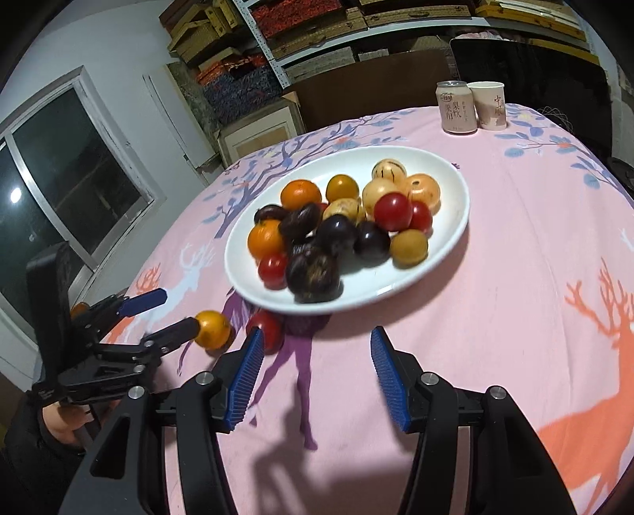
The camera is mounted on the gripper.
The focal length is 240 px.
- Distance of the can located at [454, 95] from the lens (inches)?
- 10.5 inches
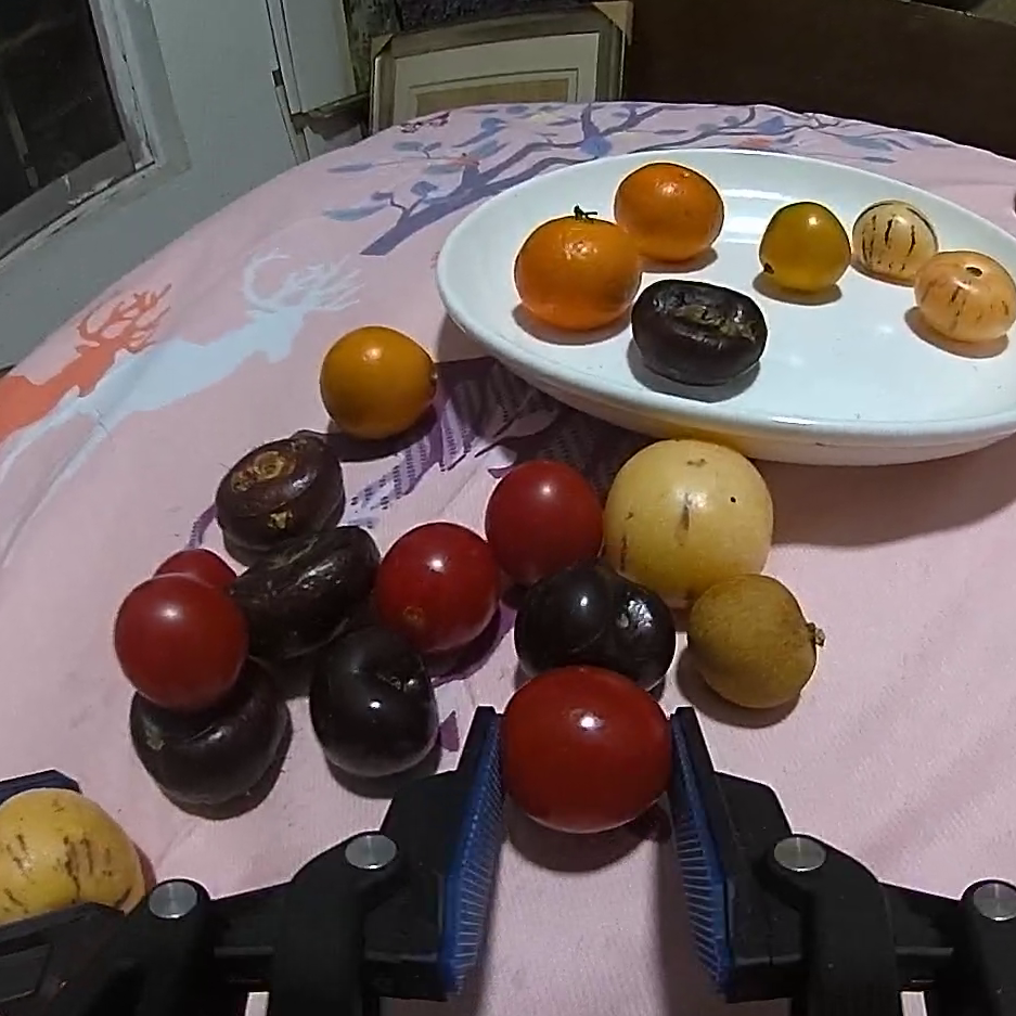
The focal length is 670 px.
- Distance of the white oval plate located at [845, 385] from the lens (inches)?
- 8.2 inches
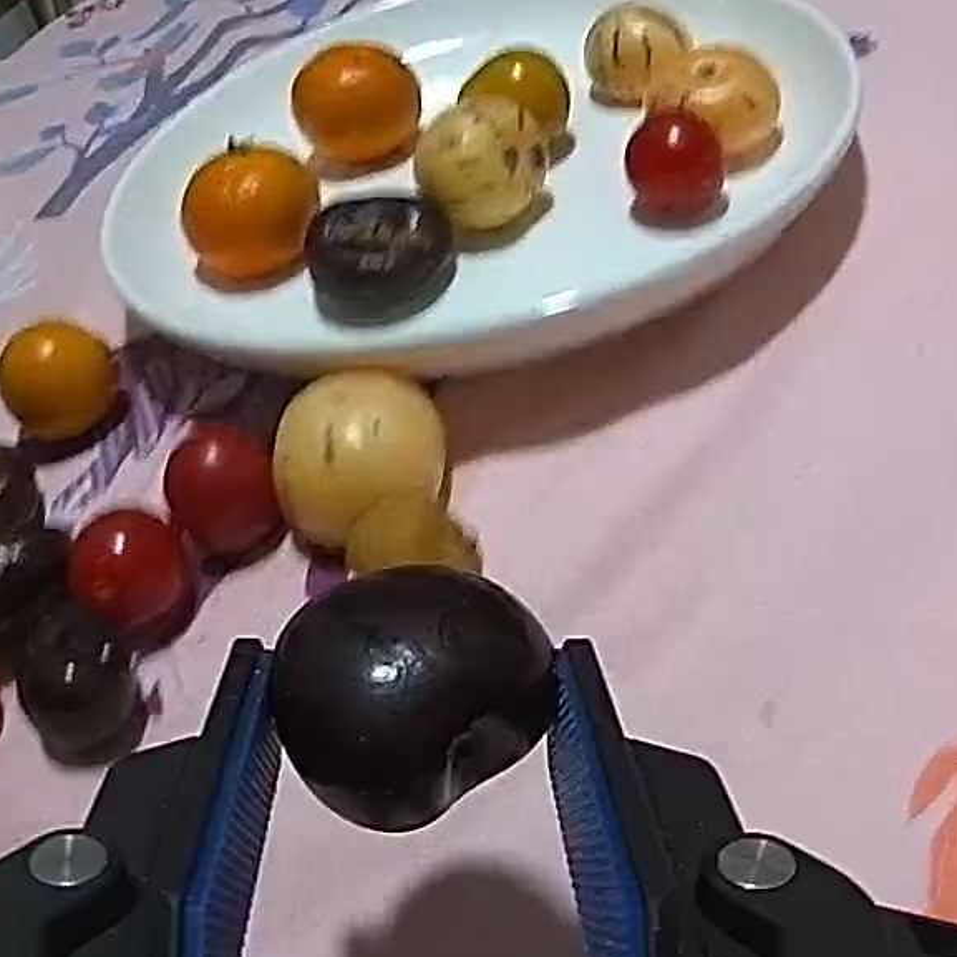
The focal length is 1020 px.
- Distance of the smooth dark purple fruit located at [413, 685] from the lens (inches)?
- 4.2 inches
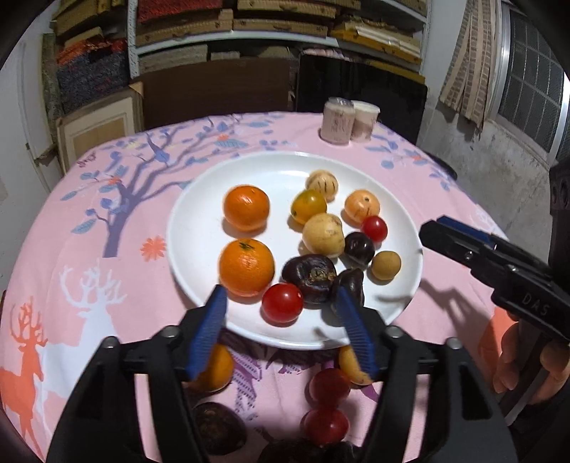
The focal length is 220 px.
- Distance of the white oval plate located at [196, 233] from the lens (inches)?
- 8.3 inches
